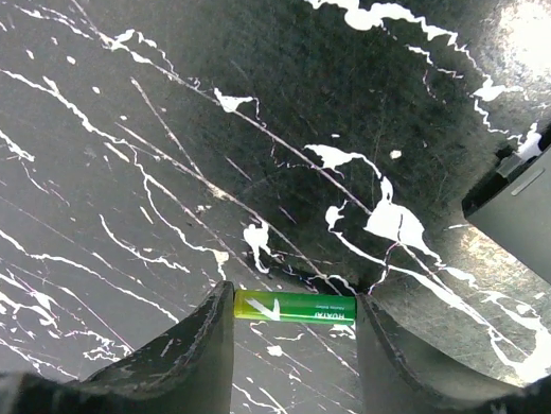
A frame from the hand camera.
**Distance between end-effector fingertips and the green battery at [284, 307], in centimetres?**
0.8 cm

